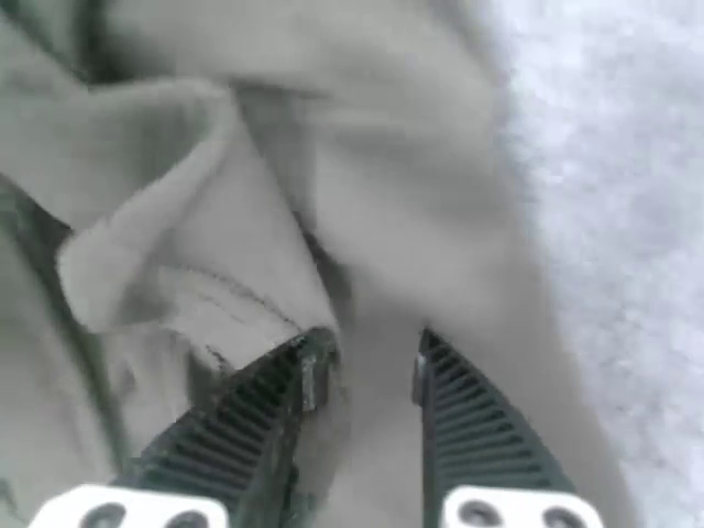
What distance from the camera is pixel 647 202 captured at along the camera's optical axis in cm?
13.9

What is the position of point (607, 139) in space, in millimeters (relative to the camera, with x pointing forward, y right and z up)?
(132, 65, 33)

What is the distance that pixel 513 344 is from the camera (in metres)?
0.141

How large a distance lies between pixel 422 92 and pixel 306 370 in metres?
0.073

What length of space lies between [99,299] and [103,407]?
38mm

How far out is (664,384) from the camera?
16.2cm

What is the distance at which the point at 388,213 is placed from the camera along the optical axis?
0.426ft

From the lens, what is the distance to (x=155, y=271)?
132mm

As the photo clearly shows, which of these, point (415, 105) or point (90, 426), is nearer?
point (415, 105)

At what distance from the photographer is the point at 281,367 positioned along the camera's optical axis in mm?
114

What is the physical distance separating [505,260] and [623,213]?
0.037 meters

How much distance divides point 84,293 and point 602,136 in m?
0.142

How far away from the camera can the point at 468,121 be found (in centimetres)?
12.3

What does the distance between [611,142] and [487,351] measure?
65 mm

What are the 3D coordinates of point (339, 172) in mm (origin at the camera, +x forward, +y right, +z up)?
(128, -6, 24)

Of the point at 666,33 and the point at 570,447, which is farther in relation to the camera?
the point at 570,447

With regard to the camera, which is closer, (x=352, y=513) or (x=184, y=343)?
(x=184, y=343)

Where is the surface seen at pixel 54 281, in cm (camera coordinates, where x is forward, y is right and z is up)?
(13.8, -8.5, -0.5)

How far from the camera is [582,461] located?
0.156 metres

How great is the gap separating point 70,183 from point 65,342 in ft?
0.152

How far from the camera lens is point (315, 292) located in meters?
0.133
